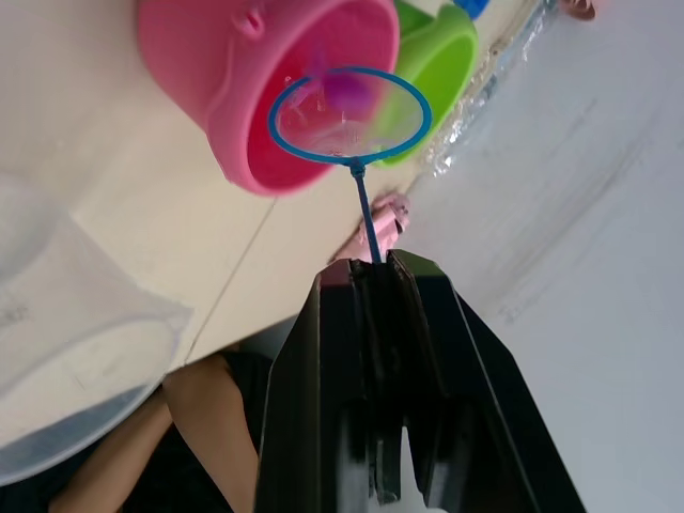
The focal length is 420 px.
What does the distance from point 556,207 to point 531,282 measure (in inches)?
5.34

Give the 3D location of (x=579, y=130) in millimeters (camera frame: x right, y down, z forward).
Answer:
(390, -200, 685)

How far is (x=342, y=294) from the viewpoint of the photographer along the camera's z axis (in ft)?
0.233

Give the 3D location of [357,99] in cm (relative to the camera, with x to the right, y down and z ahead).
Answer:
(0.6, -6.3, 17.2)

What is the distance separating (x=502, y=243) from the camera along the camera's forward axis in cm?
75.2

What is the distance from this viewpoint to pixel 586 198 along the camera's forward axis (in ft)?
2.269

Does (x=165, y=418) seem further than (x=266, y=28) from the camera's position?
Yes

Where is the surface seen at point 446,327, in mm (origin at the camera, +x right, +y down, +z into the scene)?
(16, 11, 64)

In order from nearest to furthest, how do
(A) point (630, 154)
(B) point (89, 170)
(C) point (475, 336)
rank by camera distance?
(C) point (475, 336)
(B) point (89, 170)
(A) point (630, 154)

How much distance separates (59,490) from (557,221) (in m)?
1.047

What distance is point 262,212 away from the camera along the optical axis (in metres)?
0.411

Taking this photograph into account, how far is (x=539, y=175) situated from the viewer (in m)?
0.716

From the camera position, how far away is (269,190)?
0.185m

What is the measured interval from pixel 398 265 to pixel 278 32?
11.4cm

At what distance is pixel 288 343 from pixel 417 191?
0.757 m

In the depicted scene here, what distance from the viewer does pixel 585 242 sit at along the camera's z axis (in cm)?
69.8

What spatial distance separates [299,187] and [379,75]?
6.1 cm

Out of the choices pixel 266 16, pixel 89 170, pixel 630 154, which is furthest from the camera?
pixel 630 154

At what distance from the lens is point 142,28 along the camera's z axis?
7.47 inches

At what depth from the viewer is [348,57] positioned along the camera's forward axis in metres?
0.194

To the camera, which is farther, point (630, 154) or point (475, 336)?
point (630, 154)

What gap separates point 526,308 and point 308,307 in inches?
29.85
